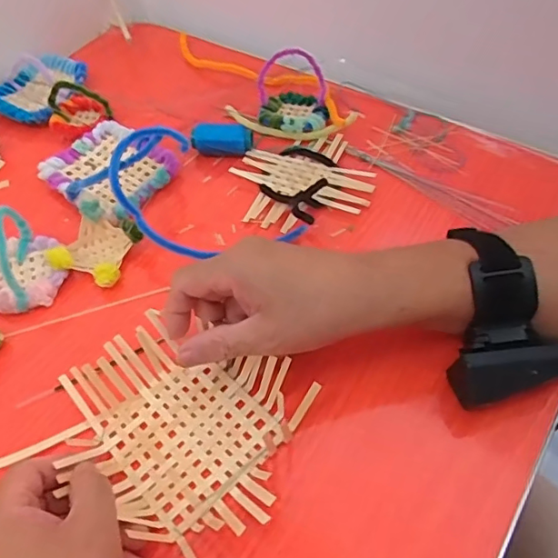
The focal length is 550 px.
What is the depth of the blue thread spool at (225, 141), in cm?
49.9
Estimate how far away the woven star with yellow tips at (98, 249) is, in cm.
42.5
